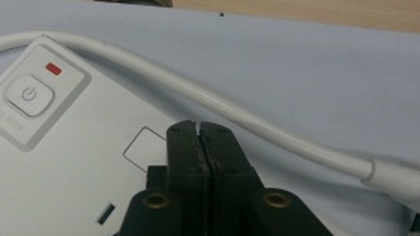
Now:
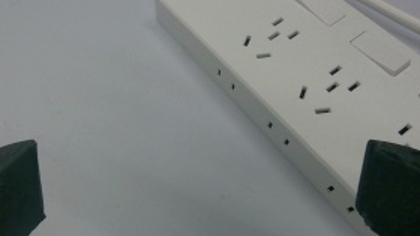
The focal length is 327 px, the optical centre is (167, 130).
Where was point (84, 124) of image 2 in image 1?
out of view
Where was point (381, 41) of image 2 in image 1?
hidden
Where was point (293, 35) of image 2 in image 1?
hidden
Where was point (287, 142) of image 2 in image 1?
out of view
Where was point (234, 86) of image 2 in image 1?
out of view
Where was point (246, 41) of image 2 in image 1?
out of view
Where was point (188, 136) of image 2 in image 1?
out of view
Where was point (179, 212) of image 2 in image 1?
out of view
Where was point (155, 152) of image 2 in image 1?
out of view
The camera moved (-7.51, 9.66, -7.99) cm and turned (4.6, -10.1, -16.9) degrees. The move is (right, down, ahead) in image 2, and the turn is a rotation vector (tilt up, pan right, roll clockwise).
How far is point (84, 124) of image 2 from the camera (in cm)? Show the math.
In image 1: out of view, so can't triangulate
Estimated depth ≈ 20.2 cm
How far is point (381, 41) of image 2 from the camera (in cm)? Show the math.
In image 1: hidden, so can't triangulate
Estimated depth ≈ 18.0 cm
